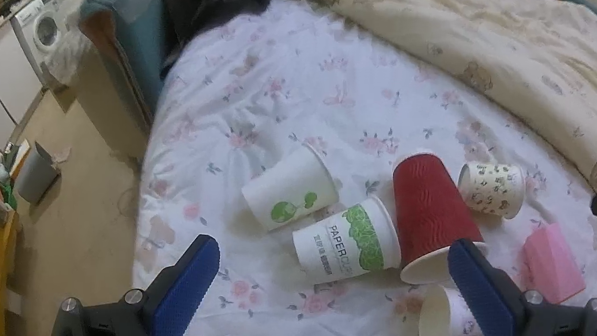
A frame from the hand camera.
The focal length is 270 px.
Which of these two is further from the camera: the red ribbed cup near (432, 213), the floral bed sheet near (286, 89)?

My answer is the floral bed sheet.

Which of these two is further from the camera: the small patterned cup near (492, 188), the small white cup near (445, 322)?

My answer is the small patterned cup.

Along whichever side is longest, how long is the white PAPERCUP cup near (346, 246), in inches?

My estimate is 3.4 inches.

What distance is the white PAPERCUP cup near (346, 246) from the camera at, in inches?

Estimated at 8.6 inches.

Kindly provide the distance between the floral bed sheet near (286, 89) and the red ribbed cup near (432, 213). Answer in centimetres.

They're about 29.4 centimetres apart.

